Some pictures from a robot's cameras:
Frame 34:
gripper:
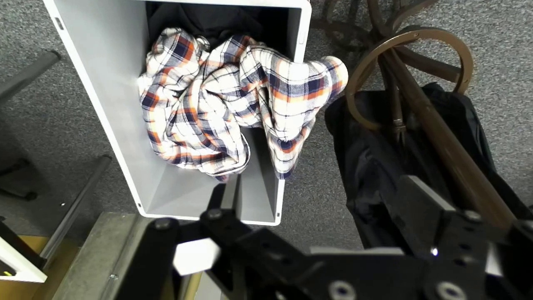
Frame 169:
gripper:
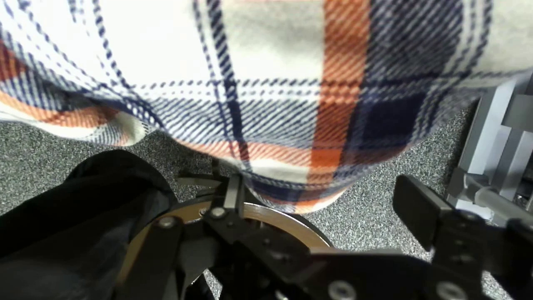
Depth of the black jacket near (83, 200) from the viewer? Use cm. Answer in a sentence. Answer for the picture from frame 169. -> Measured from the camera, the black jacket near (83, 200) is 35.3 cm away.
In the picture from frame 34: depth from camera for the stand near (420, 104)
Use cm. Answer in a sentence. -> The stand near (420, 104) has a depth from the camera of 61.2 cm.
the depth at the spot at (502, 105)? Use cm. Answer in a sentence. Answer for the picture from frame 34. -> The picture puts the spot at (502, 105) at a depth of 134.7 cm.
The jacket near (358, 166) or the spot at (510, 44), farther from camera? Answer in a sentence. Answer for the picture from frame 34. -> Looking at the jacket near (358, 166) and the spot at (510, 44), the one further back is the spot at (510, 44).
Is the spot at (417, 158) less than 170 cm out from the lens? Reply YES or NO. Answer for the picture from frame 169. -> YES
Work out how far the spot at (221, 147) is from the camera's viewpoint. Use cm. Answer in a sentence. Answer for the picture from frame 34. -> In camera coordinates, the spot at (221, 147) has a depth of 82.6 cm.
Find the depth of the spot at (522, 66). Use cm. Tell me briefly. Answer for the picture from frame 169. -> The spot at (522, 66) is at a depth of 8.3 cm.
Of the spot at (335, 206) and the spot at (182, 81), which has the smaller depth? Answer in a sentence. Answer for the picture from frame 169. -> Of the spot at (182, 81) and the spot at (335, 206), the one nearer the lens is the spot at (182, 81).
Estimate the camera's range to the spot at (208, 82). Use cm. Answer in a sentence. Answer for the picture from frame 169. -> Along the camera's viewing axis, the spot at (208, 82) is 8.8 cm out.
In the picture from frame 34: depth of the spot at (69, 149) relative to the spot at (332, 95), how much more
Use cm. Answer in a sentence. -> From the viewpoint, the spot at (69, 149) is farther than the spot at (332, 95) by approximately 115.4 cm.
